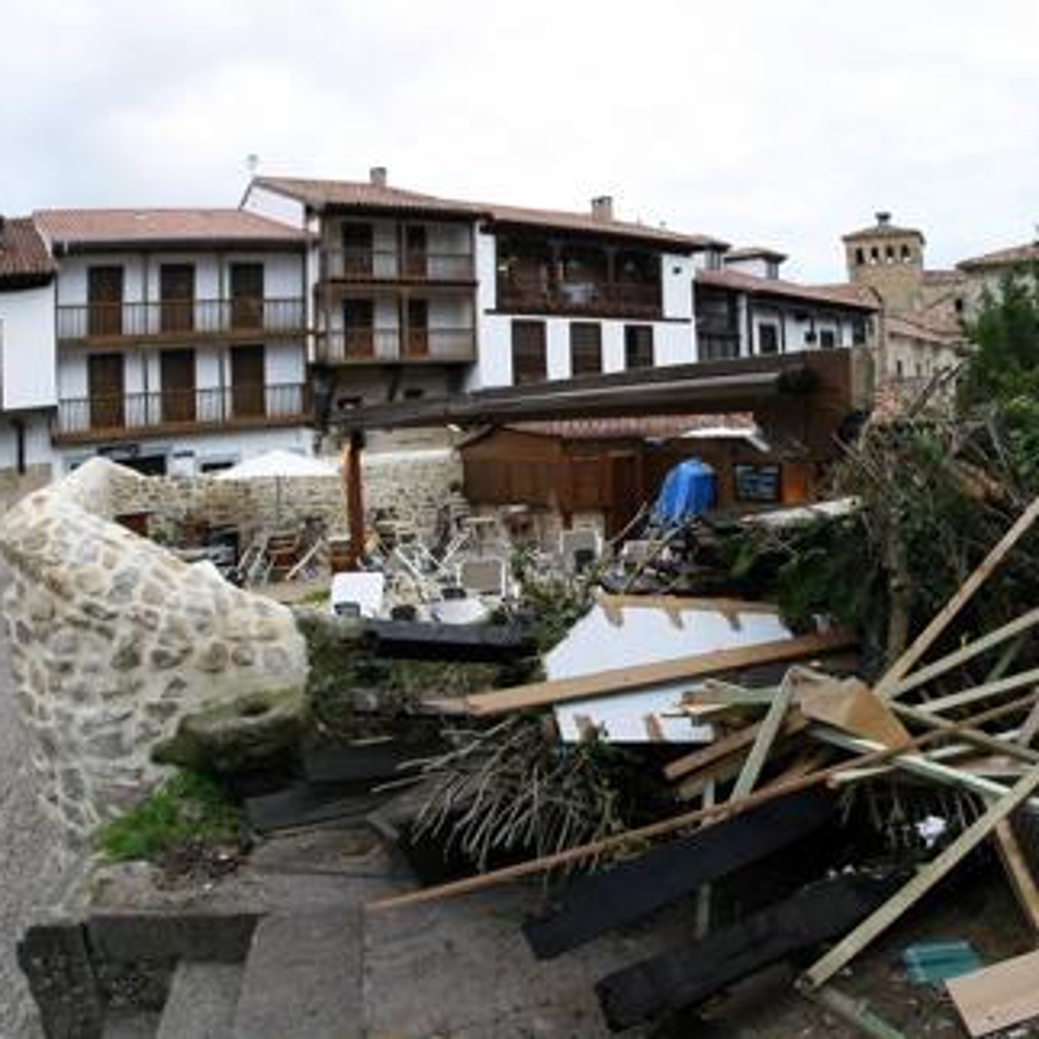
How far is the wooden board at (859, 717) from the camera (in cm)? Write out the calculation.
Opposite edges: (796, 693), (910, 737)
Actual size ≈ 41.4 cm
Size in pixels = √((910 - 796)² + (737 - 693)²) = 122 px
Focal length ≈ 1210 px
Depth = focal length · actual size / size in pixels = 1210 · 41.4 / 122 = 410.6 cm
